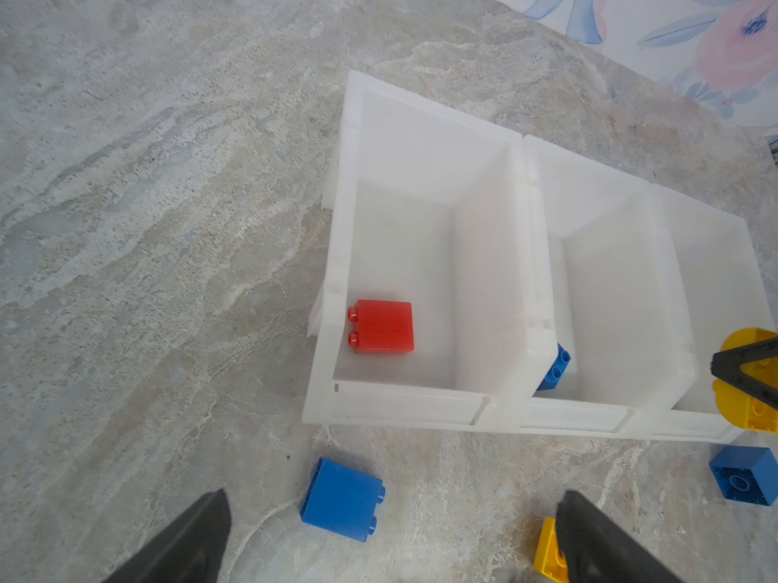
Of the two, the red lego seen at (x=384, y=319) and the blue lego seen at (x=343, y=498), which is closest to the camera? the blue lego
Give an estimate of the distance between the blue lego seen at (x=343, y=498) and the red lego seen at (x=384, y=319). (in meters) about 0.10 m
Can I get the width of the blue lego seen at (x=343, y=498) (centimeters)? about 4 cm
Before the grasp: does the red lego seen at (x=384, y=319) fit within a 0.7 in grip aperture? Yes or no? no
